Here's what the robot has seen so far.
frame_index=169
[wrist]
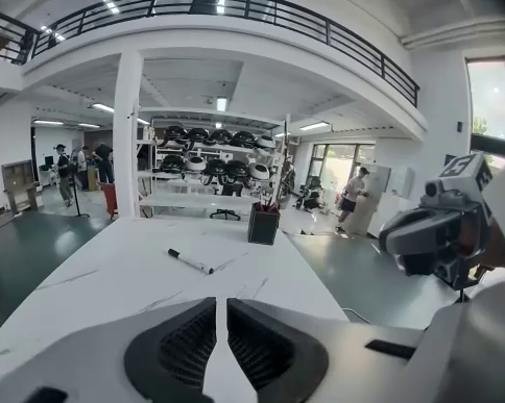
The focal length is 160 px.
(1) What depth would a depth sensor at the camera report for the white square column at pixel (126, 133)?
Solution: Roughly 1.51 m from the viewpoint.
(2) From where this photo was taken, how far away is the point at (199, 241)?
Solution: 0.48 m.
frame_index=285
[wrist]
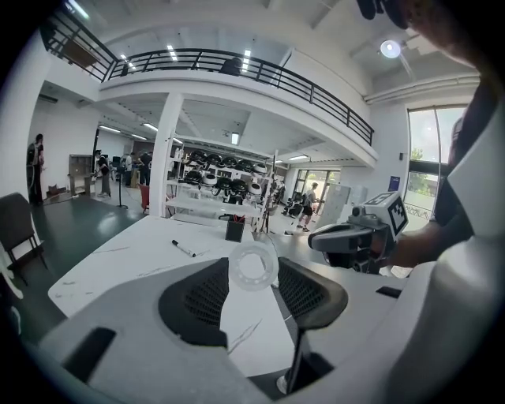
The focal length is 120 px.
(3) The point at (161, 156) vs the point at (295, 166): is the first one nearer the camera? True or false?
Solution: True.
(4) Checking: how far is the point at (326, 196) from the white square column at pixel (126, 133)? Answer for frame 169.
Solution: Approximately 5.13 m.
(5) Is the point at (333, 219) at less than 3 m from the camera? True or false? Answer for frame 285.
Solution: False.
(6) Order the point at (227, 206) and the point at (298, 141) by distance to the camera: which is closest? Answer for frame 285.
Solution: Should be the point at (227, 206).
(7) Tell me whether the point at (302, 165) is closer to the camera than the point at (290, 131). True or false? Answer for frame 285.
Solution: False.
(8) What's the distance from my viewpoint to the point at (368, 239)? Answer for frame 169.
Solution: About 3.15 m.
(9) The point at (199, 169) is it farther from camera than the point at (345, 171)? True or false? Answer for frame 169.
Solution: False.
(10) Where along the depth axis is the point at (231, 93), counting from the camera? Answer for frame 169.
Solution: Estimated at 3.44 m.
